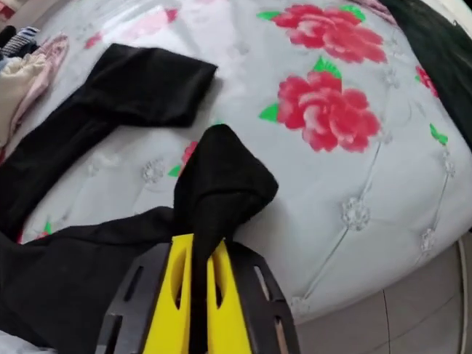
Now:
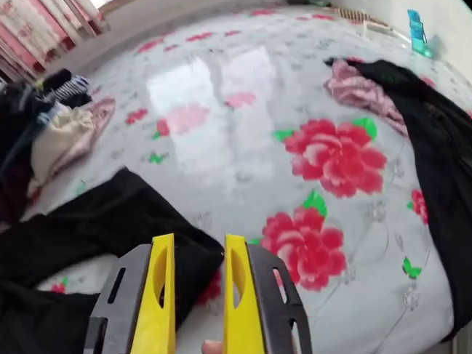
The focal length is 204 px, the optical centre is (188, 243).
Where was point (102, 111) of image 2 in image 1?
[56, 49]
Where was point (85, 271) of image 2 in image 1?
[66, 204]
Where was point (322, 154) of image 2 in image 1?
[317, 28]
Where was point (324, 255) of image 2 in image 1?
[354, 115]
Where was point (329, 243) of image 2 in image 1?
[355, 104]
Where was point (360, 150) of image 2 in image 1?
[354, 28]
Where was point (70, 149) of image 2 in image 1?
[27, 92]
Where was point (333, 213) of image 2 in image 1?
[348, 76]
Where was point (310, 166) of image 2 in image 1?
[308, 37]
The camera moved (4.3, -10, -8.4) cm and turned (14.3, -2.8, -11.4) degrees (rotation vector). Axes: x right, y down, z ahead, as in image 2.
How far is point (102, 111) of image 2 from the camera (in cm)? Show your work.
Match in image 1: (56, 49)
Lens distortion: too large to triangulate
Depth: about 74.2 cm
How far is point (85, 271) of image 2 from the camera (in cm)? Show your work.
Match in image 1: (66, 204)
Lens distortion: too large to triangulate
Depth: about 47.5 cm
